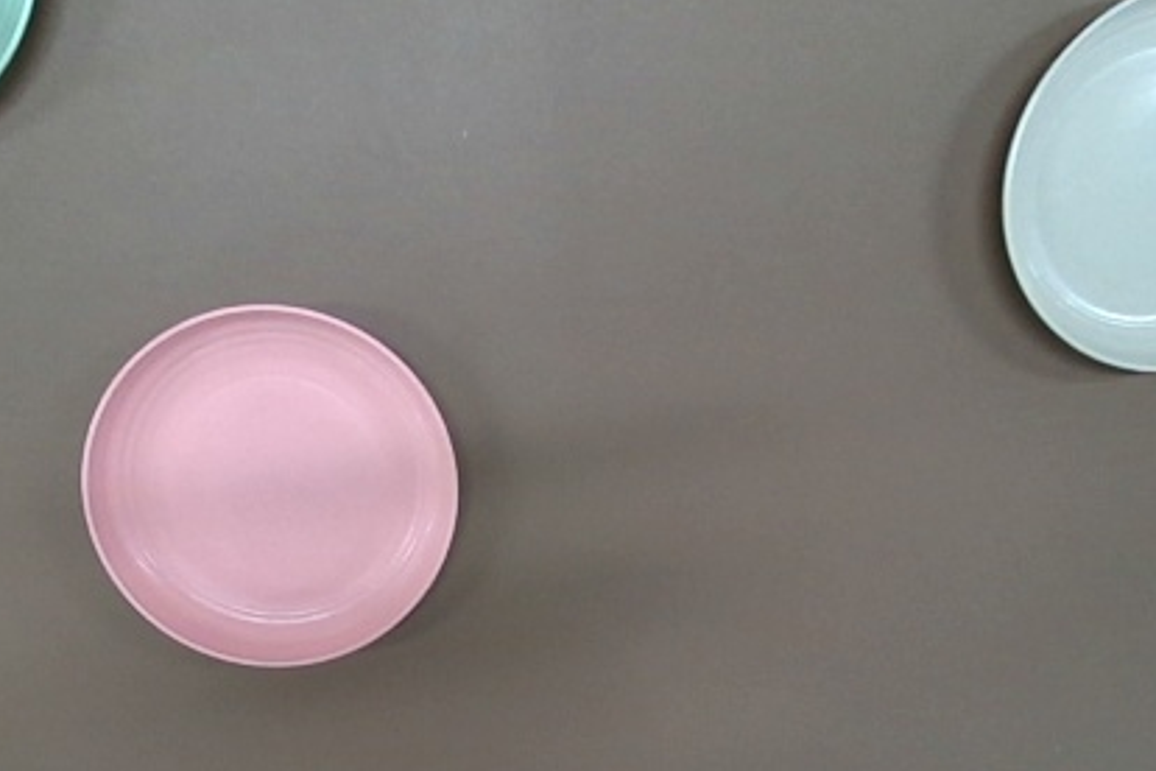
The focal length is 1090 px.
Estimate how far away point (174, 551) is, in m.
0.603
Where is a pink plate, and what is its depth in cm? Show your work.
Location: (269, 479)
Edge pixels: (85, 486), (456, 486)
Size in the image = 456 - 85 = 371 px
Physical size: about 19.7 cm
Depth = focal length * physical size / size in the image = 1090 * 19.7 / 371 = 57.9 cm
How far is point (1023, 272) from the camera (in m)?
0.559
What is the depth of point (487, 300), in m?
0.576
